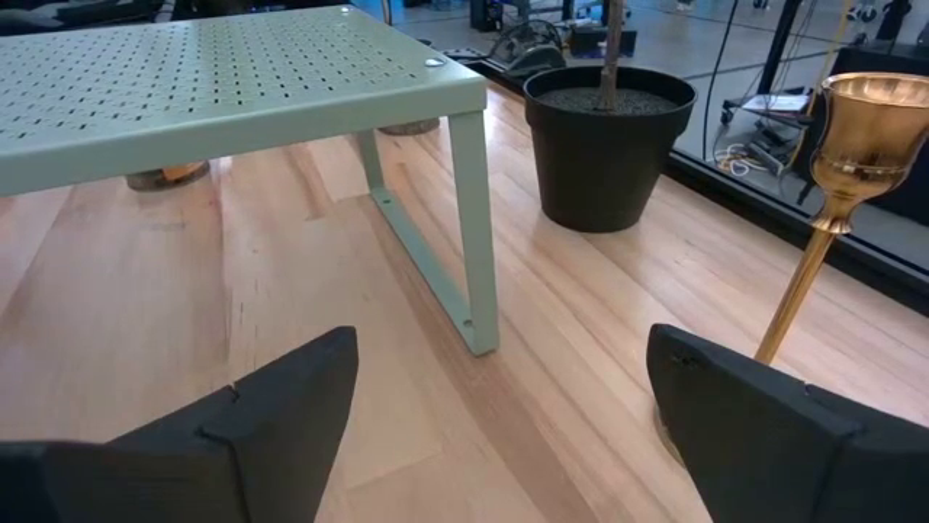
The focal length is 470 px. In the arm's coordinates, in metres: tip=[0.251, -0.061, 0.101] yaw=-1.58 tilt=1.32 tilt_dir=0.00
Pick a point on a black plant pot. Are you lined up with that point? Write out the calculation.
Black plant pot: at (601, 151)
Where the gripper would land if it went straight down: below the image
Offset right in the image ≈ 0.080 m
Offset up in the image ≈ 0.217 m
Image right, in the arm's axes = (cos(yaw), sin(yaw)) = (cos(-1.58), sin(-1.58)) = (-0.009, -1.000)
Image up, in the arm's axes = (-sin(yaw), cos(yaw)) = (1.000, -0.009)
Move = offset right · image right + offset up · image up = 0.080 · (-0.009, -1.000) + 0.217 · (1.000, -0.009) = (0.216, -0.082) m
New position = tip + move = (0.251, -0.061) + (0.216, -0.082) = (0.467, -0.143) m
Length of the move = √(0.216² + (-0.082)²) = 0.231 m
Lined up (within 0.02 m)? 0.231 ≥ 0.02, so no
